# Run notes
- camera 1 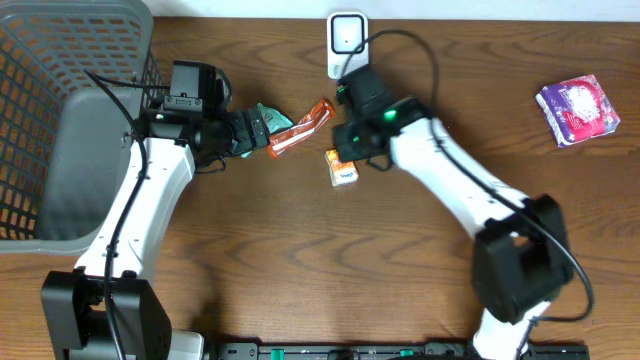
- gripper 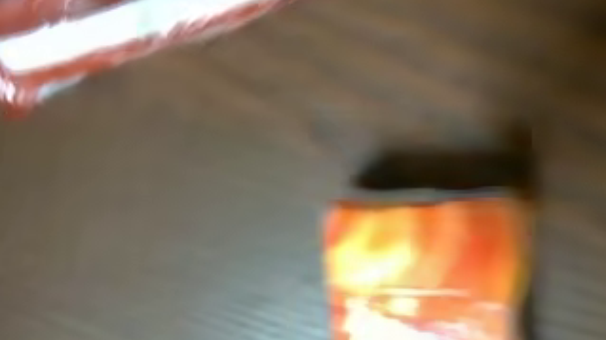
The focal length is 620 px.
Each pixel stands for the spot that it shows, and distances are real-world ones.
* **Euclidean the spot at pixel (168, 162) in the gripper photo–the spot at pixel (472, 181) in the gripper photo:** 9.5 centimeters
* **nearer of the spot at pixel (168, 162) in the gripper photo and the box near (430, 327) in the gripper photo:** The box near (430, 327) in the gripper photo
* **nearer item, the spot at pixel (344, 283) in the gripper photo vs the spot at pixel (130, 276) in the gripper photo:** The spot at pixel (344, 283) in the gripper photo
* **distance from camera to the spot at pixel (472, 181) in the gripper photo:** 17.4 centimeters
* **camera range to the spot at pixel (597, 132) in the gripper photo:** 16.3 centimeters
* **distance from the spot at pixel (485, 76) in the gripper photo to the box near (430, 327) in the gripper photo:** 7.4 centimeters
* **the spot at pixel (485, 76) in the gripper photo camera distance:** 17.2 centimeters
